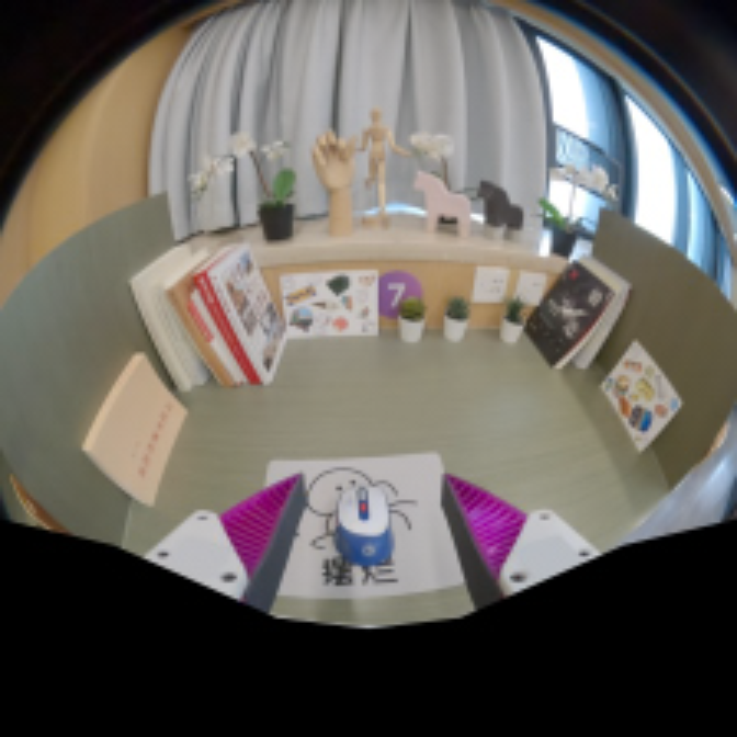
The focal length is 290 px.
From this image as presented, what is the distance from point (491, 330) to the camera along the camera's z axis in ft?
2.245

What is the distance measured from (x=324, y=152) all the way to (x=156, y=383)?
54.9 cm

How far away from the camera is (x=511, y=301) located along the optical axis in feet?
1.977

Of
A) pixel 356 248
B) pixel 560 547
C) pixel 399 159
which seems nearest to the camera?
pixel 560 547

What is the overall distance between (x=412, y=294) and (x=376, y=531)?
493 millimetres

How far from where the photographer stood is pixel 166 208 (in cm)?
42.1

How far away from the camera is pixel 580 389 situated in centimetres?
51.4

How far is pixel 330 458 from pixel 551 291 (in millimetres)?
654

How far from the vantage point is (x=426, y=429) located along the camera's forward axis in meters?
0.454

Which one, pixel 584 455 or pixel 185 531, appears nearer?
pixel 185 531

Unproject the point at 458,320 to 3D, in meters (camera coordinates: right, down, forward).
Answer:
(0.198, -0.103, 0.609)

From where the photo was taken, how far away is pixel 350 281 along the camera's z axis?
59.6 cm

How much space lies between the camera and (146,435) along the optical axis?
35.3 cm

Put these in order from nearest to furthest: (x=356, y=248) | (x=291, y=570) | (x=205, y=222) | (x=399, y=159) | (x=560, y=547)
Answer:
(x=560, y=547), (x=291, y=570), (x=356, y=248), (x=205, y=222), (x=399, y=159)

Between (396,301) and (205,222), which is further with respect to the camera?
(205,222)

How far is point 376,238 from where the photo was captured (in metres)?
0.572

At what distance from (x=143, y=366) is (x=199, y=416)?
14.6 cm

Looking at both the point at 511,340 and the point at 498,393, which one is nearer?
the point at 498,393

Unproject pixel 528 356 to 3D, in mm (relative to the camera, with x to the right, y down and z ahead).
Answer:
(371, -25, 601)

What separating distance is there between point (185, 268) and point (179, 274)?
3.2 cm

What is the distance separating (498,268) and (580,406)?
358 mm

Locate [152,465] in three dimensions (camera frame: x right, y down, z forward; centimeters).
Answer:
(-35.4, 16.1, 34.9)

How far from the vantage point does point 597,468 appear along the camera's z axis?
36.0 cm
